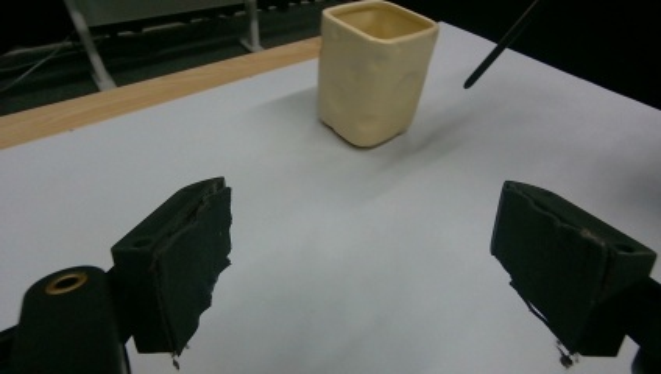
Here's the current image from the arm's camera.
the surface at (x=312, y=265) vs the surface at (x=120, y=187), which is further away -> the surface at (x=120, y=187)
the surface at (x=505, y=178) vs the surface at (x=518, y=259), which is further away -> the surface at (x=505, y=178)
the surface at (x=409, y=22) vs the surface at (x=141, y=25), which is further away -> the surface at (x=141, y=25)
Depth estimate for the surface at (x=226, y=292), please. -> 22 cm
How far does the surface at (x=141, y=25) sit from the surface at (x=409, y=22)? -> 196 cm
Find the real distance, not the image one, between the surface at (x=120, y=187) and the surface at (x=505, y=178). -> 35 cm
